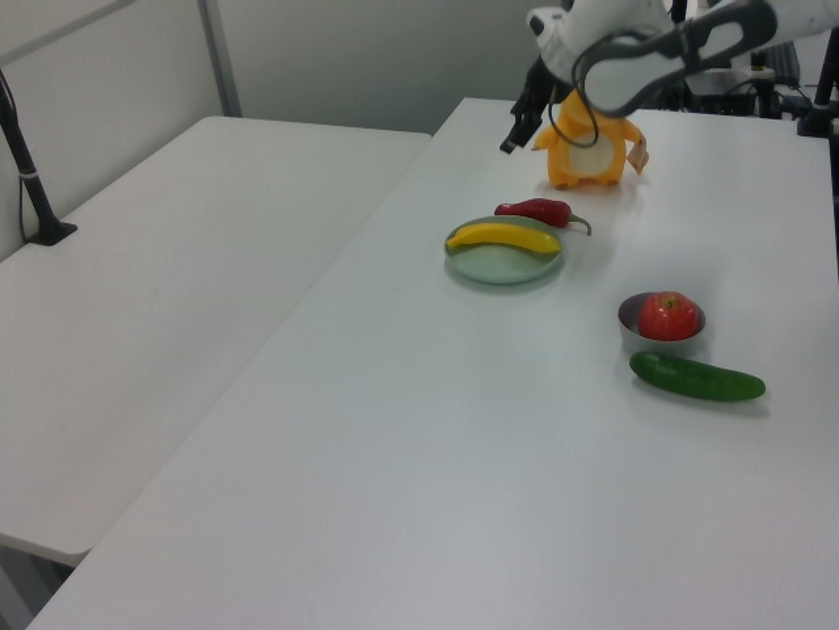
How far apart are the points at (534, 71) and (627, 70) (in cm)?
22.6
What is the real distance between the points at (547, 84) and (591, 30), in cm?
12.0
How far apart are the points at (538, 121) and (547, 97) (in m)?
0.038
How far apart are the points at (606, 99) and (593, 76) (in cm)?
3.4
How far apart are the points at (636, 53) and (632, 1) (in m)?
0.100
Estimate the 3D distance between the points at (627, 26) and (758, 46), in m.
0.207
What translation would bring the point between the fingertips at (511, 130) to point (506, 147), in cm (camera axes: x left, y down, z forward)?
1.3, 3.8, -4.2
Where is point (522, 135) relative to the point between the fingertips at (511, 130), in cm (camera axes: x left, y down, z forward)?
-0.8, 2.5, -7.3
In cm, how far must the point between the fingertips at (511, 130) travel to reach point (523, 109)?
8.3
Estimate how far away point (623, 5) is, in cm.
107.9
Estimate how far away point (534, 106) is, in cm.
125.9
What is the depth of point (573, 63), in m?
1.169
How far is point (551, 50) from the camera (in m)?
1.181
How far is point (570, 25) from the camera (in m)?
1.144
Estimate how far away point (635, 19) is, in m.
1.097
